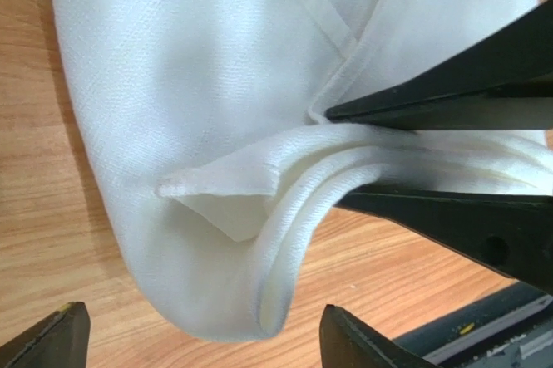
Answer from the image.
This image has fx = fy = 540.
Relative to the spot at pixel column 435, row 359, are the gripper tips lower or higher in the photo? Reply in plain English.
The gripper tips are higher in the photo.

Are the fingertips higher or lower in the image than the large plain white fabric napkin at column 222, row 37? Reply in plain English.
The fingertips are lower in the image.

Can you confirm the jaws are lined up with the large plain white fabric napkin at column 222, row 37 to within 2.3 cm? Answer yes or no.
No

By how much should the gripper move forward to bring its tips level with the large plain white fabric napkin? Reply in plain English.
Something like 8.7 cm.

